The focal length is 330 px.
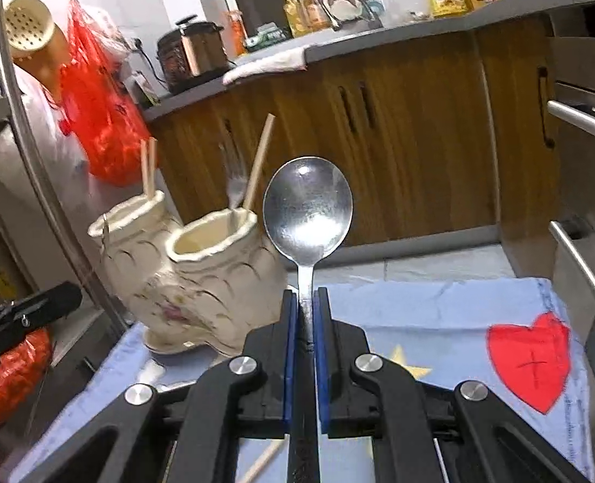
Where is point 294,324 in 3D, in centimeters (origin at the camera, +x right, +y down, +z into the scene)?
(-0.1, 2.5, 10.0)

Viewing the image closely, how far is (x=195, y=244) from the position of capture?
11.59 inches

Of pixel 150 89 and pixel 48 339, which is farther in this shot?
pixel 150 89

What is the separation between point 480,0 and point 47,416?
173.3cm

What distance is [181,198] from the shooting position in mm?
1293

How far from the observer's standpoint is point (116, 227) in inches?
9.79

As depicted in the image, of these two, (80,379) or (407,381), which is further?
(80,379)

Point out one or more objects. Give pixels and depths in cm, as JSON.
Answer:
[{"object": "large steel spoon", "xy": [309, 211], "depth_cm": 14.7}, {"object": "holder", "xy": [191, 265], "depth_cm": 23.9}]

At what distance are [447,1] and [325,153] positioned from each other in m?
0.810

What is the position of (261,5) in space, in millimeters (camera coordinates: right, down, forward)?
(-191, -1216, 1404)

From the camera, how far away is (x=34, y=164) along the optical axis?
1.414 ft

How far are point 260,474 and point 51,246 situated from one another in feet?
2.862

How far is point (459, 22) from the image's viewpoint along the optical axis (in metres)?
0.708

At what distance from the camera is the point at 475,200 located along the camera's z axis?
100.5 centimetres

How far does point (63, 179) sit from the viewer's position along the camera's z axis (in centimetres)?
67.9

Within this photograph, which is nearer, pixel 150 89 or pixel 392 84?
pixel 392 84

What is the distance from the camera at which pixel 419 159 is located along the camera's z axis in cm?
98.2

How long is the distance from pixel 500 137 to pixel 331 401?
3.202 feet
